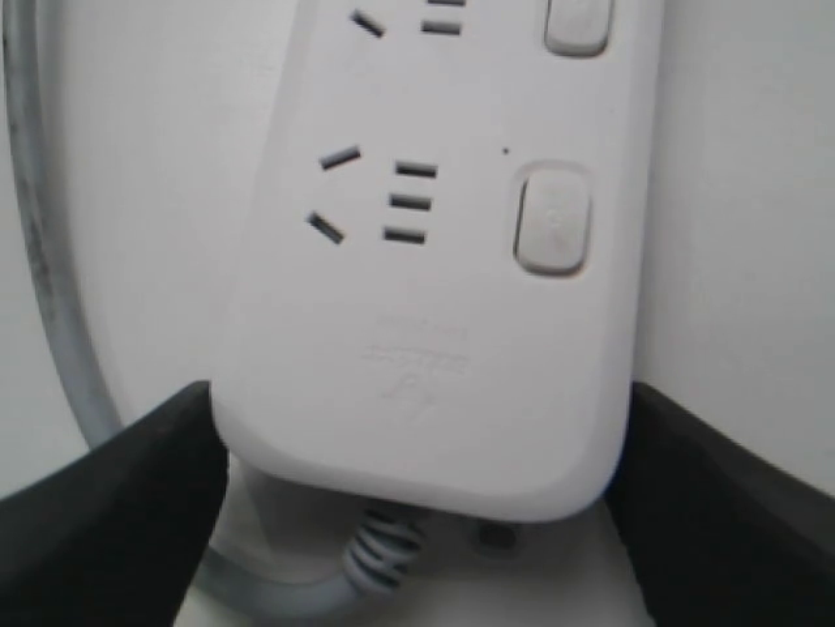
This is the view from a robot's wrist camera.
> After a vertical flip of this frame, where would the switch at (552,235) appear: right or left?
right
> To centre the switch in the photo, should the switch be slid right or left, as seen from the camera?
left
